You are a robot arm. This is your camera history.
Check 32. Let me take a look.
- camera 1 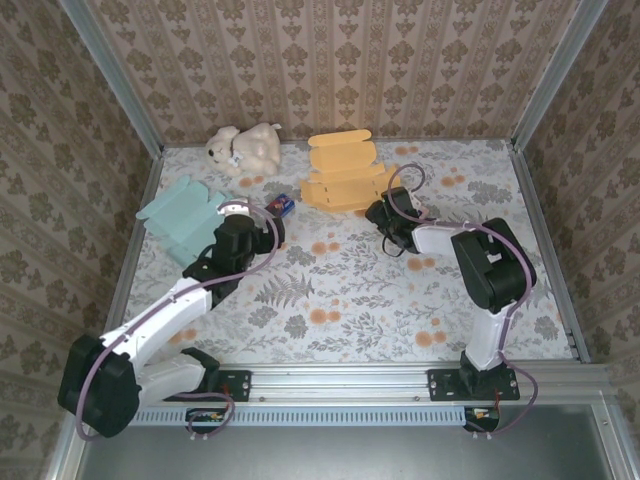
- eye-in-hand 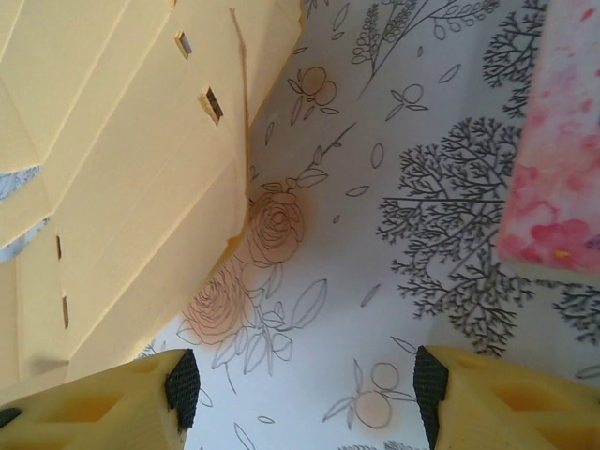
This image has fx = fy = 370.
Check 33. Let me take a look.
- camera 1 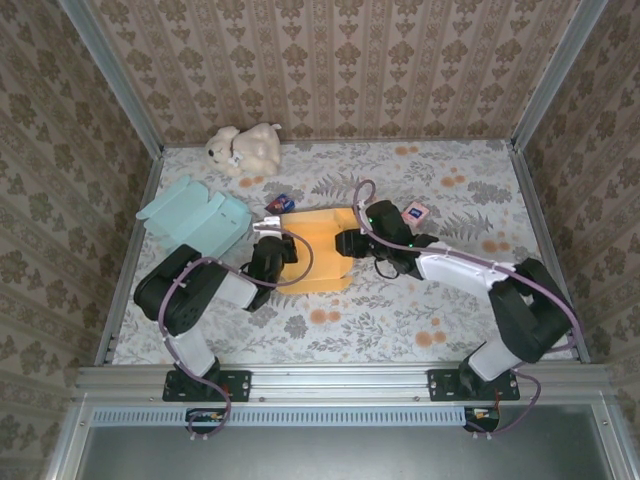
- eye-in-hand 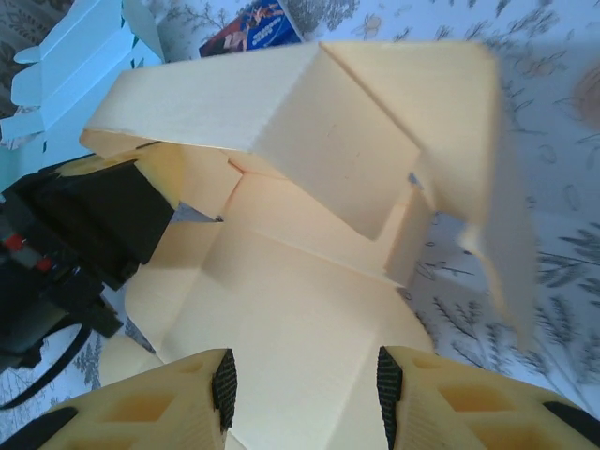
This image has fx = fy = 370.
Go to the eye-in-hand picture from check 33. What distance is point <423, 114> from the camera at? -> 10.8 cm.
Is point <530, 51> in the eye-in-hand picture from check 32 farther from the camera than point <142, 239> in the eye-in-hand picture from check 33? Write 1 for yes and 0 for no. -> 0
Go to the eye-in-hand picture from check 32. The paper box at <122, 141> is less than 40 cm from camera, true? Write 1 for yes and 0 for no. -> 1
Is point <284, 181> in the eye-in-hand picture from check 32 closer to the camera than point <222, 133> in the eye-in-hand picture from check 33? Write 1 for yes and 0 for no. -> 0
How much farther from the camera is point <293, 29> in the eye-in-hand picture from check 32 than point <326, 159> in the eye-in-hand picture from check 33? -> 3.0 cm.
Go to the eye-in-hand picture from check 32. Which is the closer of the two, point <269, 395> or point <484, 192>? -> Point <484, 192>.
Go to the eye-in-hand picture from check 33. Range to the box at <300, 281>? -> 21.7 cm.
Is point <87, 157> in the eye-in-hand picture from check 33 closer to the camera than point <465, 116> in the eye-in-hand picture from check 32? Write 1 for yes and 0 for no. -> 0
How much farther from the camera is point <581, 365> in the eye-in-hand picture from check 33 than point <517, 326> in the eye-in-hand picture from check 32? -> 6.2 cm.
